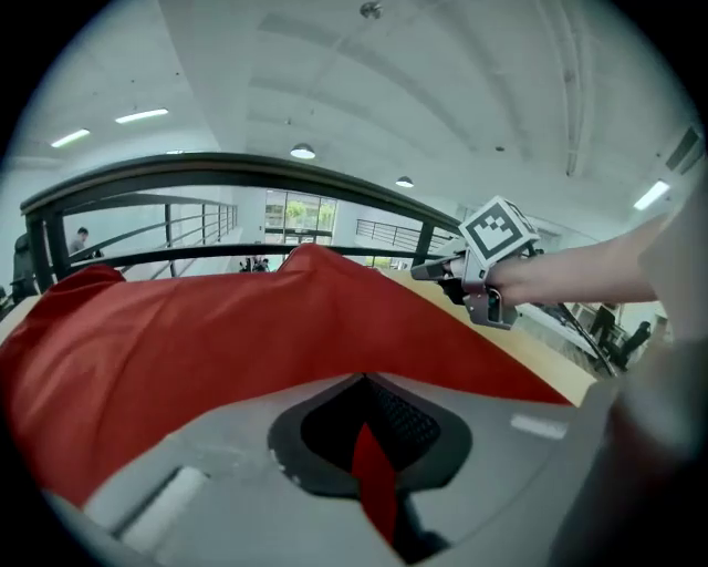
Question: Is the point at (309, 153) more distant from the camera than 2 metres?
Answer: Yes

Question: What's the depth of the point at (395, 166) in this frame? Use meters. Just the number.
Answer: 5.33

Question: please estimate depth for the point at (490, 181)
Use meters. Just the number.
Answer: 3.49

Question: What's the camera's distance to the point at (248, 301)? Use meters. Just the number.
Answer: 0.22

